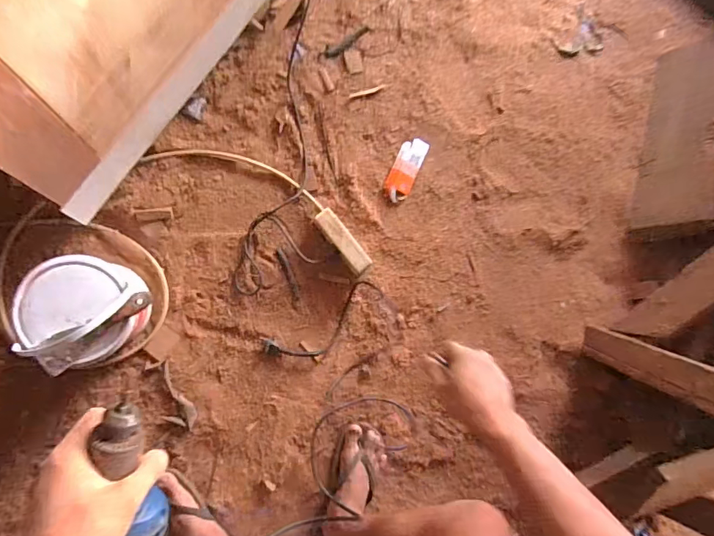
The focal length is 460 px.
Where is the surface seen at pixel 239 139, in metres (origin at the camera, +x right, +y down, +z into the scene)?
(-0.258, -0.282, 1.015)

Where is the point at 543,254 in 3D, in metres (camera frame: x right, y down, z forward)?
(0.465, -0.033, 1.168)

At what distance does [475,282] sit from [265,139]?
1.945 ft

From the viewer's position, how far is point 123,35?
707 mm

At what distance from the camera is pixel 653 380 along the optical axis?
100.0cm

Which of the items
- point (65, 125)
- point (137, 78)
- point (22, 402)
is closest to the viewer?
point (65, 125)

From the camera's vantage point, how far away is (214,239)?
1.004m

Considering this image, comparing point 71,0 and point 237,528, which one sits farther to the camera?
point 237,528

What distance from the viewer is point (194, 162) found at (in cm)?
99.3

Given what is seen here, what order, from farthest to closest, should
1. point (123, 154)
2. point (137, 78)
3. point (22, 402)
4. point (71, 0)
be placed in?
point (22, 402), point (123, 154), point (137, 78), point (71, 0)

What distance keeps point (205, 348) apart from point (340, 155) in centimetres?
52.1

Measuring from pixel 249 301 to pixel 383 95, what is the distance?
56.8 cm

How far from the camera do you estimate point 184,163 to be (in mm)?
988

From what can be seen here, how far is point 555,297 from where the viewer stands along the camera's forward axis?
115.6 cm

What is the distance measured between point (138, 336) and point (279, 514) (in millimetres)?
496

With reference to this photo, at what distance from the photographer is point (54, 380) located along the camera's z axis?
1006 millimetres

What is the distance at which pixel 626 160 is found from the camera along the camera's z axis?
4.031 feet

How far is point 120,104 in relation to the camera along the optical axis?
2.596 feet

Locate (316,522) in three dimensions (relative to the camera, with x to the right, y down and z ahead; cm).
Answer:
(-9.0, 56.4, 103.1)

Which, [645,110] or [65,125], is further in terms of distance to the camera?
[645,110]

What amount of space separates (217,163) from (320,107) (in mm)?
266

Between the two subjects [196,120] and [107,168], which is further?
[196,120]

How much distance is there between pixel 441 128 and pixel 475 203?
199 mm
